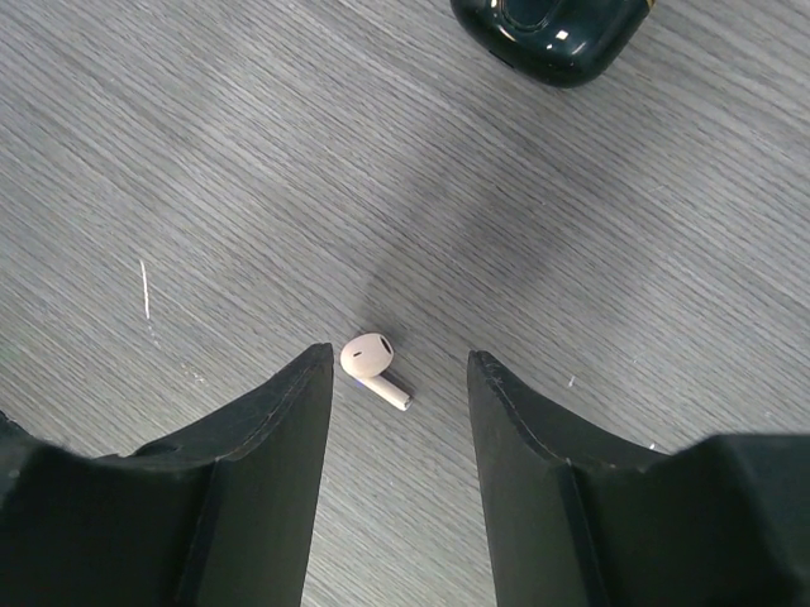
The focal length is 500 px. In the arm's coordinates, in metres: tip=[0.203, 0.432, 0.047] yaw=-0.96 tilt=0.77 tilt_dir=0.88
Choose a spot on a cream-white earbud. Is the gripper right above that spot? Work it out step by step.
Cream-white earbud: pixel (367, 354)
Where the gripper would land: (419, 342)
Error right in the picture ≈ -0.015 m
Error up in the picture ≈ -0.003 m
Picture right, in the arm's axes = (cos(yaw), sin(yaw)) = (cos(-0.96), sin(-0.96)) = (0.574, -0.819)
Picture up, in the arm's axes = (-sin(yaw), cos(yaw)) = (0.819, 0.574)
Move = error right · picture right + error up · picture up = -0.015 · (0.574, -0.819) + (-0.003) · (0.819, 0.574) = (-0.011, 0.011) m
New position = tip + move = (0.203, 0.432) + (-0.011, 0.011) = (0.192, 0.443) m
Length of the move = √((-0.011)² + 0.011²) = 0.016 m
Lined up (within 0.02 m)? 0.016 < 0.02, so yes
